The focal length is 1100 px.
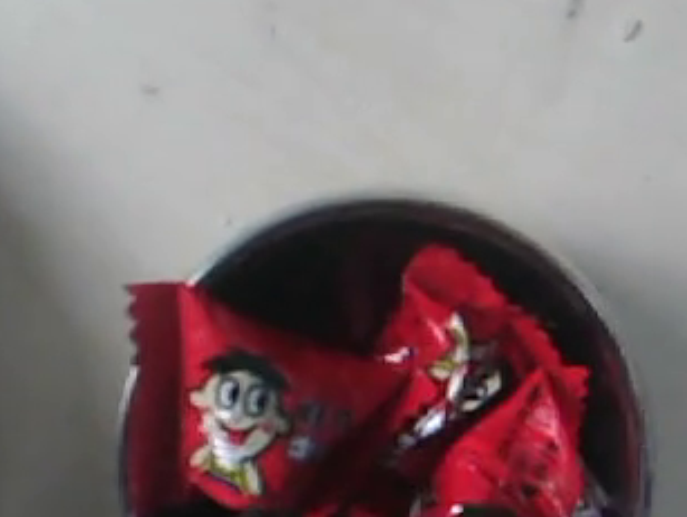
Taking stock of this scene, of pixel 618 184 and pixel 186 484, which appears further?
pixel 618 184

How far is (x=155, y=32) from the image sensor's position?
0.699 ft

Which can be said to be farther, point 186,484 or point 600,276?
point 600,276

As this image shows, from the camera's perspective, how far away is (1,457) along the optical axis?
0.714 ft

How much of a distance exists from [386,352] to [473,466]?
0.02 meters

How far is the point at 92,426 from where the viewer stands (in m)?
0.22

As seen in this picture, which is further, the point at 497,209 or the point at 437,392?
the point at 497,209

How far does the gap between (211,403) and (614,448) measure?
0.172 ft

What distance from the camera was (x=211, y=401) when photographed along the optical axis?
13.3 centimetres

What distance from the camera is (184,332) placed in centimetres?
13.4

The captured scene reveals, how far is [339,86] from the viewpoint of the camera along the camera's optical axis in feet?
0.69

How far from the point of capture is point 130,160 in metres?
0.21

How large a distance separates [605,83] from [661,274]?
3.7 centimetres

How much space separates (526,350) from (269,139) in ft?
0.27

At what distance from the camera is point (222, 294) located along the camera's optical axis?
138 millimetres

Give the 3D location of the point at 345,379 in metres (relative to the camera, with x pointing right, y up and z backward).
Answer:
(0.000, -0.016, -0.142)

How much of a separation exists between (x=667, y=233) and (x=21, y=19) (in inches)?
5.09

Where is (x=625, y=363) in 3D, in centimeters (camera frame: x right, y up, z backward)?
(3.6, -1.3, -13.8)

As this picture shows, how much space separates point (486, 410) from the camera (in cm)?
14.6

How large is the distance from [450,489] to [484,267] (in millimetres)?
29

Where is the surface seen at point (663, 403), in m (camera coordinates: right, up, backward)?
(0.061, -0.028, -0.207)
